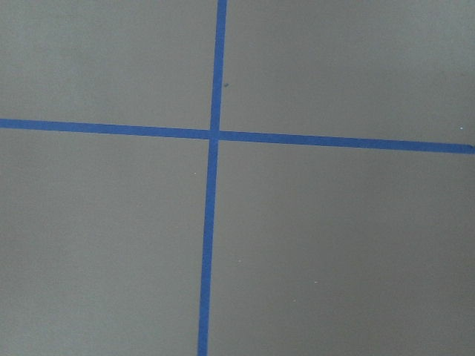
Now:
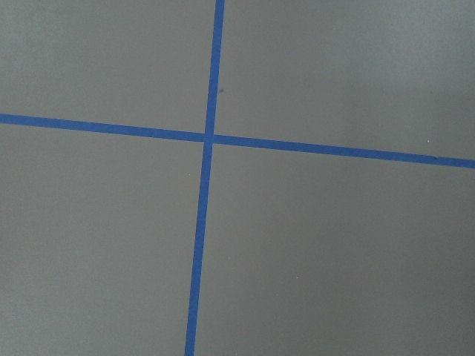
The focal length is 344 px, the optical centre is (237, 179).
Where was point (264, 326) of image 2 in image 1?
[280, 337]
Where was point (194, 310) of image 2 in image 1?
[203, 318]
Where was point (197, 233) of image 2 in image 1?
[205, 236]
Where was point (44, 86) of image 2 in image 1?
[51, 90]
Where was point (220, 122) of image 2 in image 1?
[226, 118]
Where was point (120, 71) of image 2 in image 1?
[124, 71]
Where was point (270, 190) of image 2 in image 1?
[282, 187]
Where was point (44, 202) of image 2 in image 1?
[51, 206]
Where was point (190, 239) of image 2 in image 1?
[197, 241]
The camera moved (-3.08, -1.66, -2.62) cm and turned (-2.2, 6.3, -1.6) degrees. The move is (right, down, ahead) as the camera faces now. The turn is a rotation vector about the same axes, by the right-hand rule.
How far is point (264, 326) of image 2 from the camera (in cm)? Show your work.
In image 1: (280, 337)
Lens distortion: small
Corrected for the turn = (280, 337) rotated by (2.2, -6.3, 1.6) degrees = (237, 321)
Disparity in x = 237 - 264 = -27 px
Pixels from centre = 237 - 237 = 0 px
Depth = (focal length * move right - pixels from centre * move ahead) / disparity = (344 * (-3.08) - 0 * (-2.62)) / (-27) = (-1059.52 - 0) / (-27) = -1059.52 / (-27) = 39.2 cm
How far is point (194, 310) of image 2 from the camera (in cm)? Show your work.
In image 1: (203, 318)
Lens distortion: small
Corrected for the turn = (203, 318) rotated by (2.2, -6.3, 1.6) degrees = (161, 304)
Disparity in x = 161 - 194 = -33 px
Pixels from centre = 161 - 237 = -76 px
Depth = (focal length * move right - pixels from centre * move ahead) / disparity = (344 * (-3.08) - (-76) * (-2.62)) / (-33) = (-1059.52 - 199.12) / (-33) = -1258.64 / (-33) = 38.1 cm
